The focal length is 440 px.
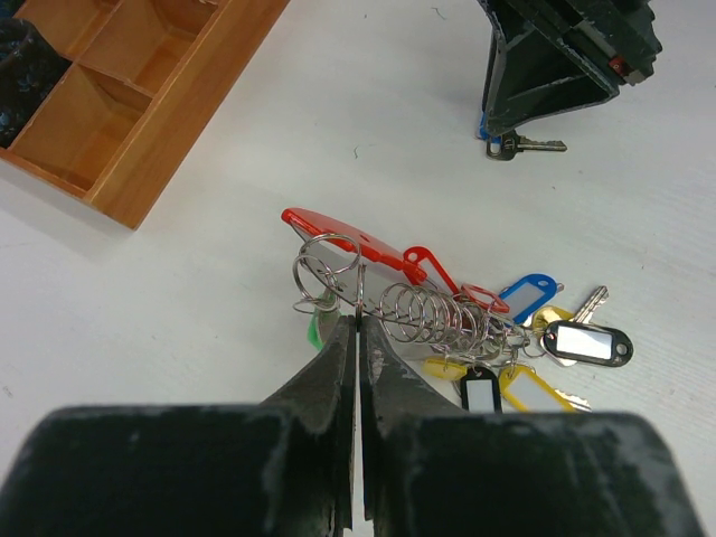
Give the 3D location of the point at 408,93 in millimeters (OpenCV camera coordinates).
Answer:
(33, -129, 323)

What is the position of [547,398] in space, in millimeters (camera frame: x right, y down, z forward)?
(104, 75, 247)

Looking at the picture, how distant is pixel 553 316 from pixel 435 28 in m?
0.235

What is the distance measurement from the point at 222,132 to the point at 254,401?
0.667 feet

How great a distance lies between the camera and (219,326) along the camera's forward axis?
0.956 ft

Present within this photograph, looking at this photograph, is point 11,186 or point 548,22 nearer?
point 548,22

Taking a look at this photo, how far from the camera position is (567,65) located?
0.218 m

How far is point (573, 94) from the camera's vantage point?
232 mm

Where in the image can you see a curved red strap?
(341,237)

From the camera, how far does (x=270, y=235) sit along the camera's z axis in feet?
1.002

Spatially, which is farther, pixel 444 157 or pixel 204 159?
pixel 204 159

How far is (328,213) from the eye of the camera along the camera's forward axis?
0.996ft

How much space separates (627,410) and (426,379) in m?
0.112

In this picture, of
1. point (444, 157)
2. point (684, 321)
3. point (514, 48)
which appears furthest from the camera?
point (444, 157)

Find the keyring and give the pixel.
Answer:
[328, 260]

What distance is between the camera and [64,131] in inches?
12.89

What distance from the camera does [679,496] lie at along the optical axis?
0.100 feet

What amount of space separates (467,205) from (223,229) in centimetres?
17.1

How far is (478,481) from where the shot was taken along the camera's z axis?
0.030 m
